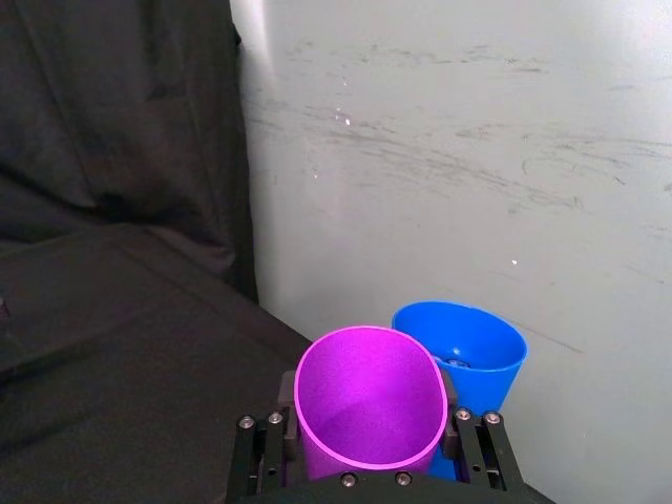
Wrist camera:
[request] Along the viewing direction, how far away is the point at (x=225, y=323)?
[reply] In camera coordinates, the point at (x=225, y=323) has a depth of 49.9 centimeters.
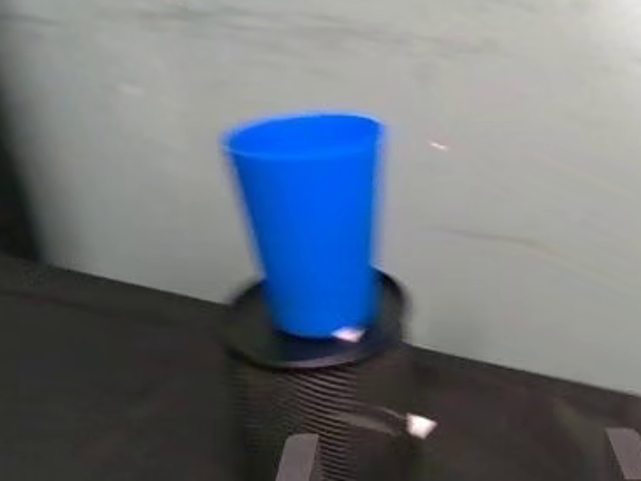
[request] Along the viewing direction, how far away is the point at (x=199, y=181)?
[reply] In camera coordinates, the point at (x=199, y=181) has a depth of 88.0 centimeters.
